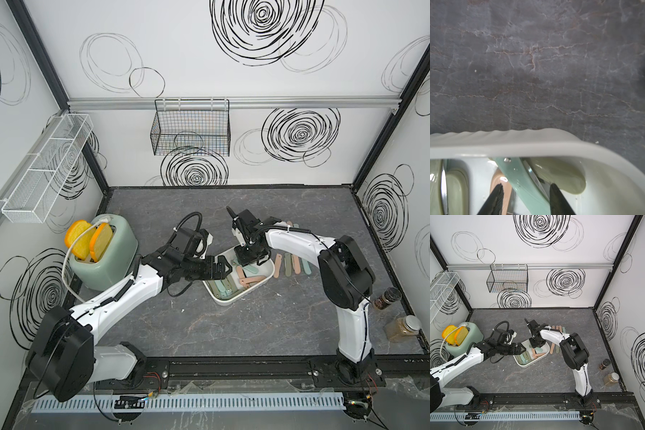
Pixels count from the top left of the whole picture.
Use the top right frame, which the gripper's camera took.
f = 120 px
- I'd like the distance from the camera to the pink-handled knife at (496, 176). Report lengths in inches. Round it. Answer in JSON.
- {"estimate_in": 5}
- Depth estimate for pixel (606, 137), please. Report lengths in inches. Round it. Answer in JSON.
- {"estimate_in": 5}
- Between pixel (641, 65) and the pink-handled knife at (496, 176), how far is it (inches)? Round it. Answer in JSON.
- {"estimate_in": 7}
- So is pixel (466, 87) further from the camera than 10 inches, would you say? Answer in JSON.
- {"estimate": false}
- Work out how far pixel (466, 87) is from pixel (638, 25). Report lengths in inches. Round it. Answer in JSON.
- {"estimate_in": 7}
- Distance of pixel (638, 25) from the lens (inches)? Round it. Answer in JSON.
- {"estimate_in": 4}
